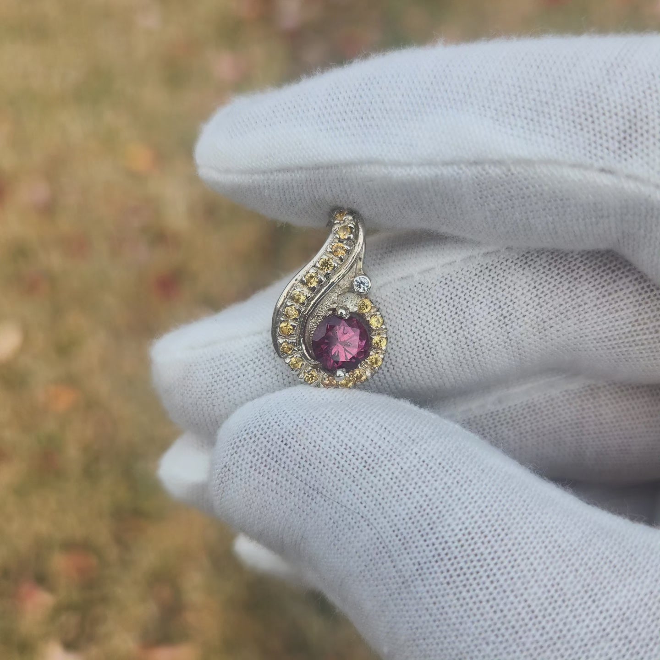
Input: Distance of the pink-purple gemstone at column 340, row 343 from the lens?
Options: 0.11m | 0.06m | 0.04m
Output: 0.11m
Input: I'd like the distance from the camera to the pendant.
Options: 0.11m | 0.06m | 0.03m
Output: 0.11m
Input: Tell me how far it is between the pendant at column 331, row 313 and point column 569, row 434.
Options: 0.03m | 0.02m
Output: 0.03m
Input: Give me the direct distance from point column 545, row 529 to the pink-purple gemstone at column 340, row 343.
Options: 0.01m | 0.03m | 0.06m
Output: 0.03m
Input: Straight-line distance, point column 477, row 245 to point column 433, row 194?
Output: 0.01m
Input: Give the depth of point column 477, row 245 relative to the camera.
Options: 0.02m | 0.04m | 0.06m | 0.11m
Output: 0.11m
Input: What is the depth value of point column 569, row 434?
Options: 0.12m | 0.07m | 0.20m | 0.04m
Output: 0.12m
